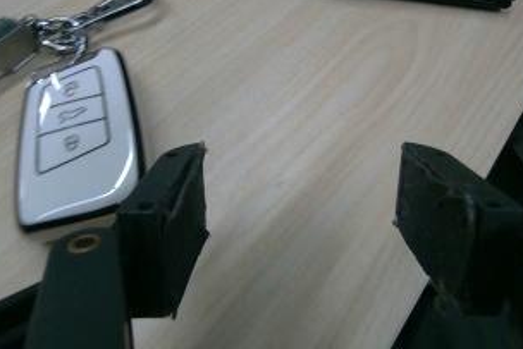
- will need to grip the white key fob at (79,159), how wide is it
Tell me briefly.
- Somewhere near 0.038 metres.
